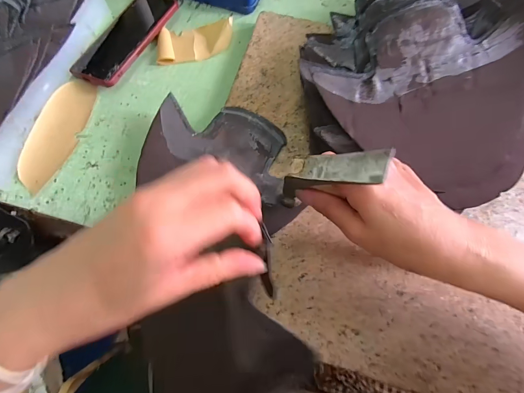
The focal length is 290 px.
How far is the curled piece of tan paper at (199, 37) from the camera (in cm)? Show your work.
Edge pixels: (157, 47), (232, 35)
Actual size ≈ 10.7 cm
Apparent size = √((232 − 157)² + (47 − 35)²) = 76 px
Distance = focal length × actual size ÷ apparent size = 290 × 10.7 ÷ 76 = 40.8 cm
